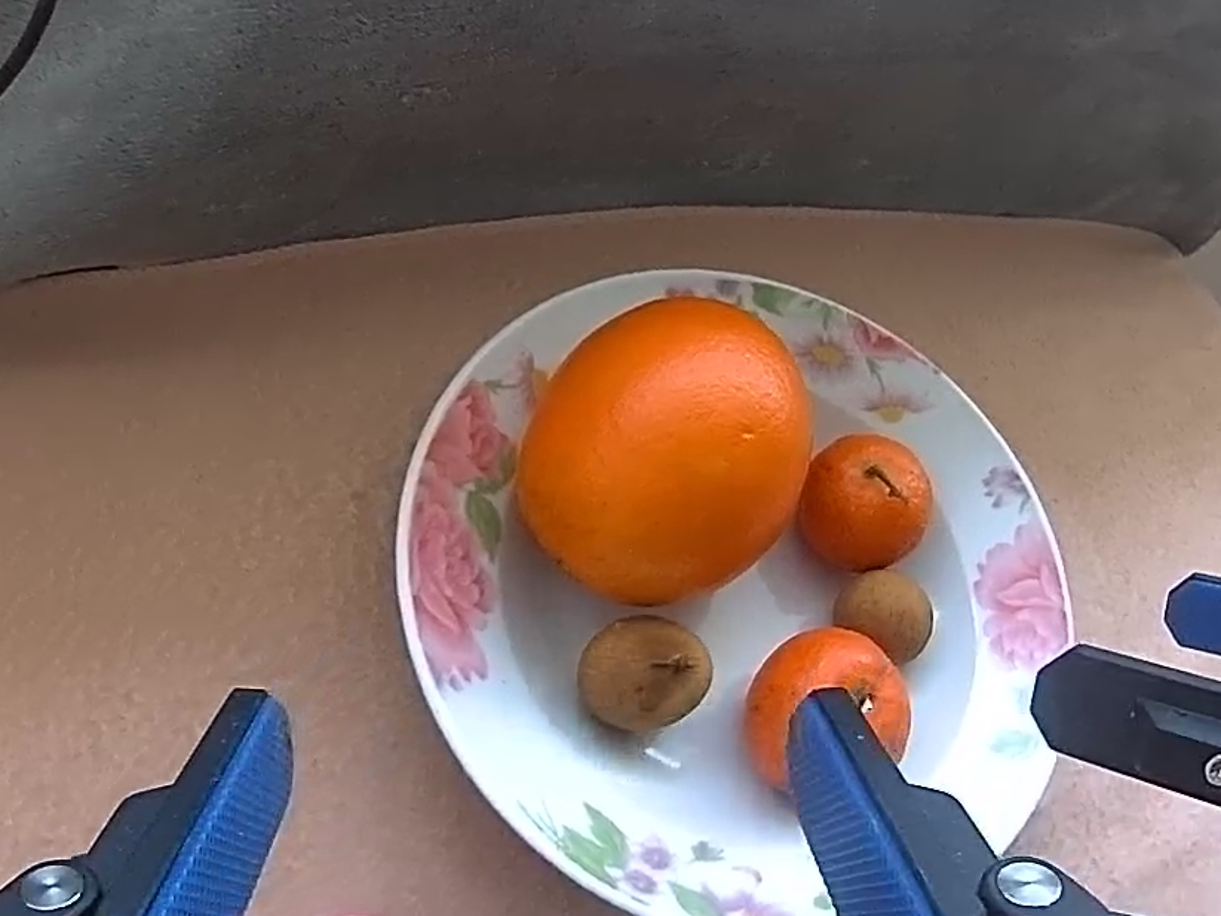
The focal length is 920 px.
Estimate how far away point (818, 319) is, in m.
0.260
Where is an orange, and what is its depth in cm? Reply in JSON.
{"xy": [660, 460], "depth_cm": 18.7}
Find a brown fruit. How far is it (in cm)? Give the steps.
Position in the image: (644, 674)
Endpoints: (583, 702), (701, 643)
Span in the image = sqrt((701 - 583)^2 + (702 - 643)^2) = 132 px
True span: about 3.0 cm
Distance = focal length * true span / span in the image = 920 * 3.0 / 132 = 20.9 cm
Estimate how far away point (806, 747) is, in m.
0.110
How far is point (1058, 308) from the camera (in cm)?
32.7
